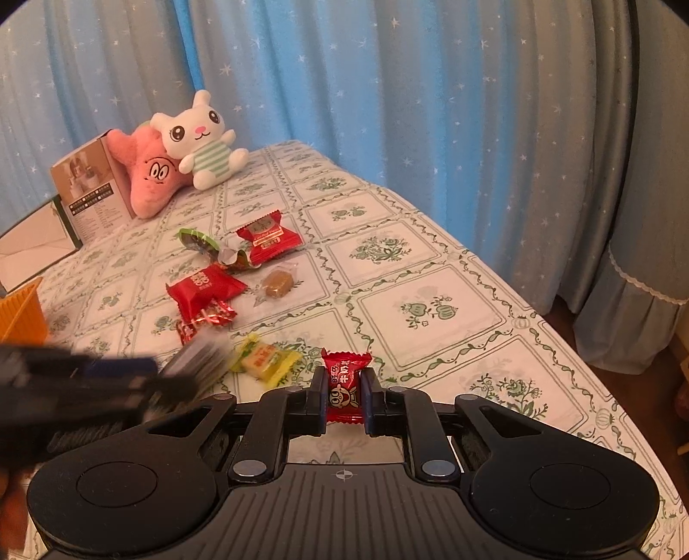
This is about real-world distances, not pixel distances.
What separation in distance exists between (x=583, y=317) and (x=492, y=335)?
3.690 ft

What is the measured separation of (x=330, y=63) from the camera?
0.624 metres

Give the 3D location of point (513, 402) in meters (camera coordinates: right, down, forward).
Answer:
(0.097, 0.060, 0.159)

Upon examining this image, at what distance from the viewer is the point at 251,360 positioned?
202 millimetres

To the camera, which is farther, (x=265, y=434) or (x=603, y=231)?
(x=603, y=231)

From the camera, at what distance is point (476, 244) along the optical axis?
3.423 ft

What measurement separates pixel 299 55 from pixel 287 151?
0.277 m

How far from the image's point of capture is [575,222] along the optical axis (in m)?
0.837

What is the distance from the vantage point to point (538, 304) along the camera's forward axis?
1086 millimetres

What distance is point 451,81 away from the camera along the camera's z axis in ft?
2.148

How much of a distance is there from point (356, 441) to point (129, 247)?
1.431 feet

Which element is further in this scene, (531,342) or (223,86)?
(223,86)

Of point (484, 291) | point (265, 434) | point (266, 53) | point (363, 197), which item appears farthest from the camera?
point (266, 53)

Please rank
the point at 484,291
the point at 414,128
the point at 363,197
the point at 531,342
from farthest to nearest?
the point at 414,128 > the point at 363,197 > the point at 484,291 > the point at 531,342

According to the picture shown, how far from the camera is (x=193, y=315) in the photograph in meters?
0.245

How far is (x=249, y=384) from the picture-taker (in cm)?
20.2

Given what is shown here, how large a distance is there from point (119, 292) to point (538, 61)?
1.071m

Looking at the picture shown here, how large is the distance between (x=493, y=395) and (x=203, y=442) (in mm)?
158

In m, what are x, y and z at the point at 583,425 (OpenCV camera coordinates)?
(0.136, 0.072, 0.134)

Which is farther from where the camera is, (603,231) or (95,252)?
(603,231)

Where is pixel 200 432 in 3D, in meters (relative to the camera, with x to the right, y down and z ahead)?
(-0.034, 0.032, 0.067)

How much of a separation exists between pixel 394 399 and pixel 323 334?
0.133 m

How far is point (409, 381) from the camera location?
0.186 m
